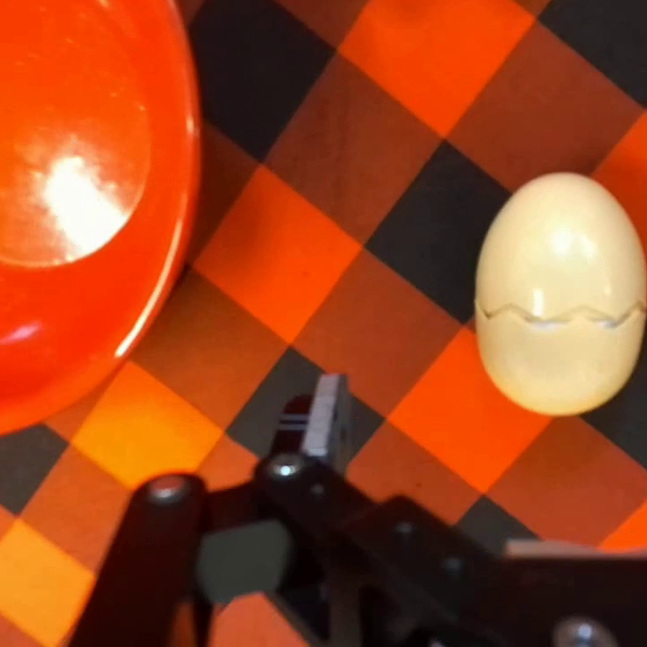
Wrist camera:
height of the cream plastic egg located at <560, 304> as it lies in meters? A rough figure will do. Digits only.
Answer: 0.04
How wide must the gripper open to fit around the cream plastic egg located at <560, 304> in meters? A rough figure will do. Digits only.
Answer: 0.04
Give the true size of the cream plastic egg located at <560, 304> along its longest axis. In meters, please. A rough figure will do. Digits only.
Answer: 0.06
